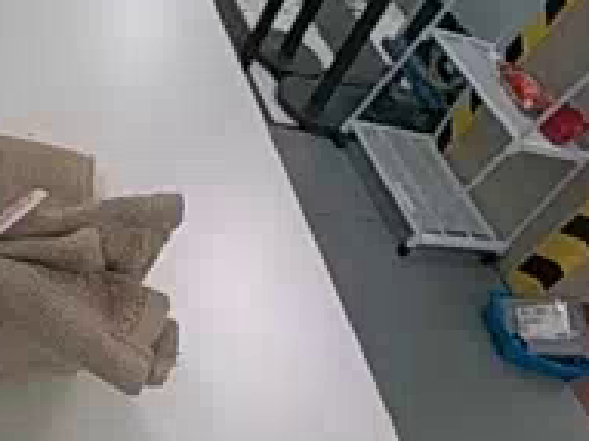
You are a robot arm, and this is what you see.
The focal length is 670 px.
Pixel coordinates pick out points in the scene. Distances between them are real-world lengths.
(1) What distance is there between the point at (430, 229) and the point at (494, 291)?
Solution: roughly 31.6 centimeters
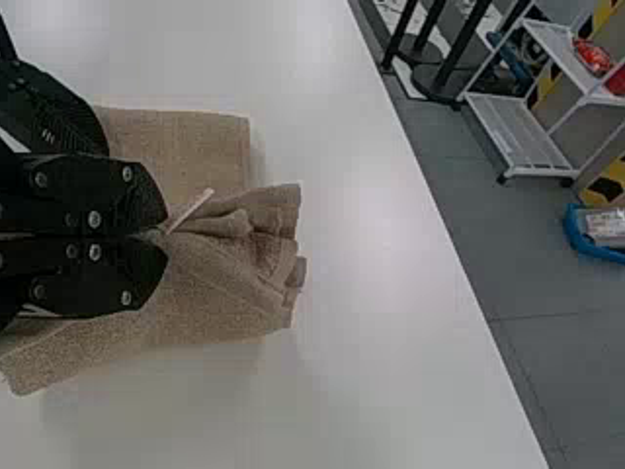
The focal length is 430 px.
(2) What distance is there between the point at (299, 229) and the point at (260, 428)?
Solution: roughly 18.3 centimeters
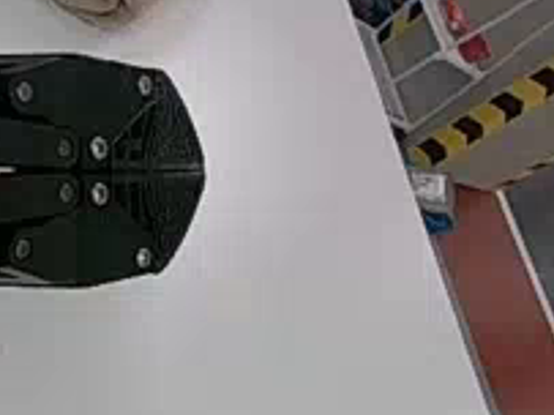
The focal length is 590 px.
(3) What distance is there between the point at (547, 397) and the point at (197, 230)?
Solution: roughly 250.8 centimeters
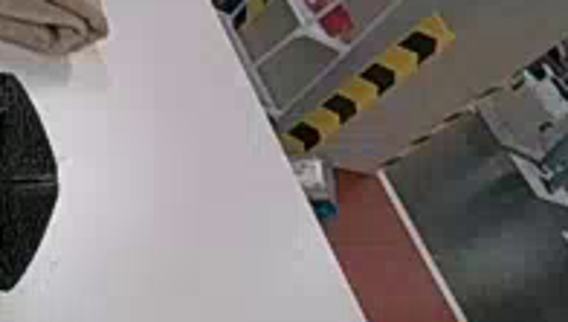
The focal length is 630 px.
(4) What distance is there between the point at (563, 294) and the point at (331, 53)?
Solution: roughly 349.4 centimeters
